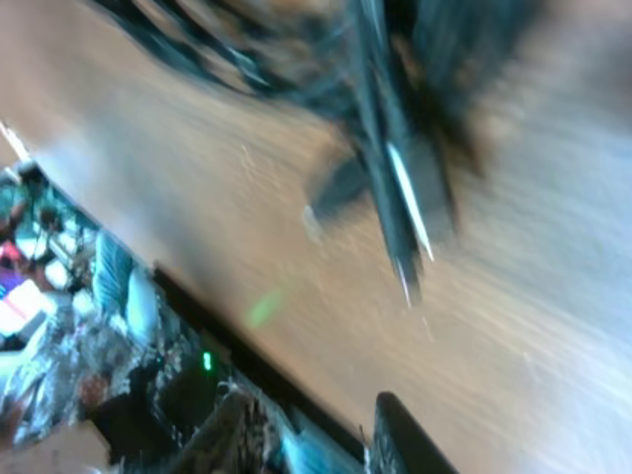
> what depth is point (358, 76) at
Roughly 11.4 cm.
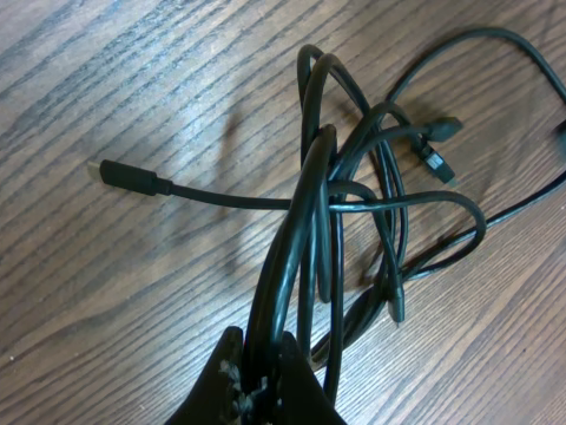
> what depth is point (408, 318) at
Roughly 24.3 cm.
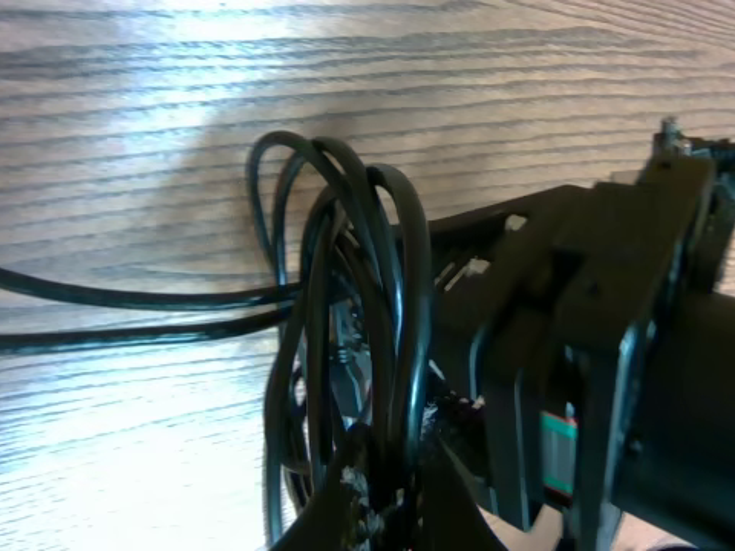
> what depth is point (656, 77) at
Roughly 30.8 cm.
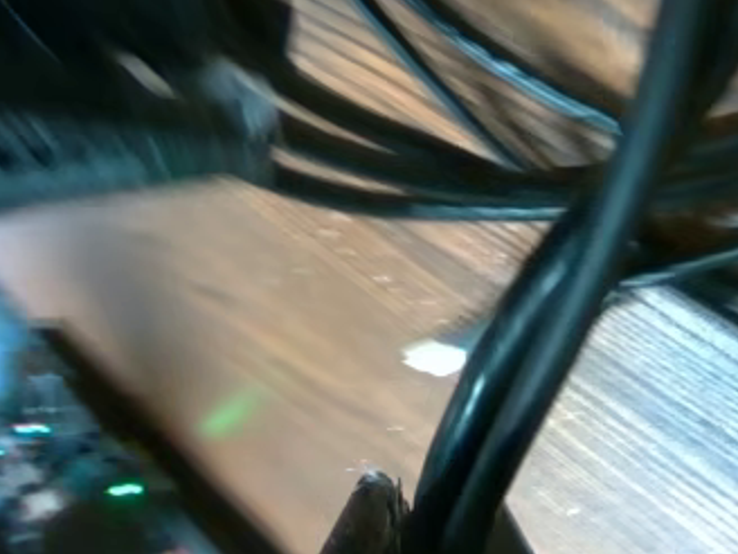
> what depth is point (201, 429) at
Roughly 44.4 cm.
